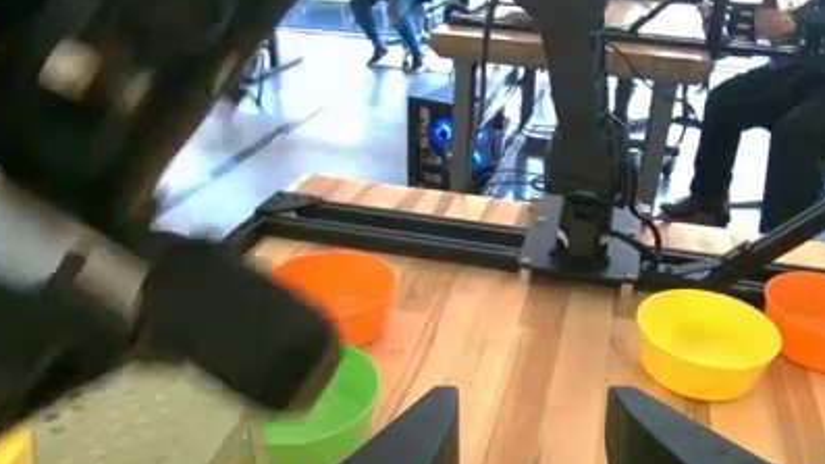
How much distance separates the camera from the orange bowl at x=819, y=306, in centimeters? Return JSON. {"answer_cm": 66.8}
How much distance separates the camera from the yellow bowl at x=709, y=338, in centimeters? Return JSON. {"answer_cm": 63.0}
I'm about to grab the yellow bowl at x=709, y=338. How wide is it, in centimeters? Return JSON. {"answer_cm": 12.1}
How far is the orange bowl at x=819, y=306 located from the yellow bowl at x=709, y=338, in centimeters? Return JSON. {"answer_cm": 13.3}
